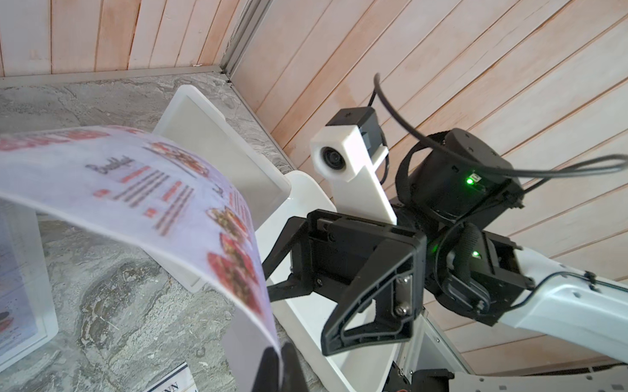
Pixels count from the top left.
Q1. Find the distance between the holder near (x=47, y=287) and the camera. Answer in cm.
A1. Around 22.6cm.

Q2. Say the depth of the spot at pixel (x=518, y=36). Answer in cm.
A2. I'd say 52.7cm.

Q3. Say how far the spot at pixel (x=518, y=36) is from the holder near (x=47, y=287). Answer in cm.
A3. It comes to 72.7cm.

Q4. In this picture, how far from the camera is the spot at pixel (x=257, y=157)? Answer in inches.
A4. I'd estimate 12.2in.

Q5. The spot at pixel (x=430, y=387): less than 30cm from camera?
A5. No

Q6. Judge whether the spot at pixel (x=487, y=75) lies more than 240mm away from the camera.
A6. Yes

